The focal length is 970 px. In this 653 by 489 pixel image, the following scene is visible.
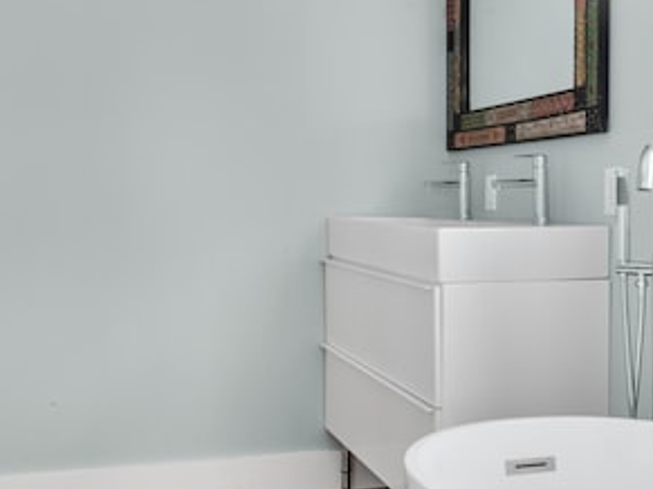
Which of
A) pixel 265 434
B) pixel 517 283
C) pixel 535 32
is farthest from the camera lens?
pixel 265 434

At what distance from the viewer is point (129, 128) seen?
311 centimetres

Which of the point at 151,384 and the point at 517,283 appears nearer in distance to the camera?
the point at 517,283

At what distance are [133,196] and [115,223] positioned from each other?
10 centimetres

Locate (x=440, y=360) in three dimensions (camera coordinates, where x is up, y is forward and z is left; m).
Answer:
(-0.27, 2.26, -0.27)

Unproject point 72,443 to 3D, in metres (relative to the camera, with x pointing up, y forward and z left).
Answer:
(-0.62, 3.11, 0.79)

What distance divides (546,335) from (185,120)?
4.70 ft

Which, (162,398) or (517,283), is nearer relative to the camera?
(517,283)

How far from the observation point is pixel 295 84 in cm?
325

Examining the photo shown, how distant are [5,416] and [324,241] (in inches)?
45.0

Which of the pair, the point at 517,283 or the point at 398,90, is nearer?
the point at 517,283

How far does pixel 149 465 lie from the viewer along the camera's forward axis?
3164 mm

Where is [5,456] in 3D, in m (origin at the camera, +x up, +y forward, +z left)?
(-0.65, 3.05, 0.98)

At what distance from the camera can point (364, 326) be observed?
282 cm

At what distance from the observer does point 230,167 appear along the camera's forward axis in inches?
126

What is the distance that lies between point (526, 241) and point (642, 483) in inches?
27.2

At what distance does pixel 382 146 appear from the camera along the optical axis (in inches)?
132

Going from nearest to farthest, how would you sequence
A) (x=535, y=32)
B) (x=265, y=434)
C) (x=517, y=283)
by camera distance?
1. (x=517, y=283)
2. (x=535, y=32)
3. (x=265, y=434)

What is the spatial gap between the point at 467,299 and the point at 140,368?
4.29 ft

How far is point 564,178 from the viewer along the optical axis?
264 centimetres

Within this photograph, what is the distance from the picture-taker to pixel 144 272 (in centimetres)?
314

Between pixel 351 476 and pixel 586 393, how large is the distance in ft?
3.72

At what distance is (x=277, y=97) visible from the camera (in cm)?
323
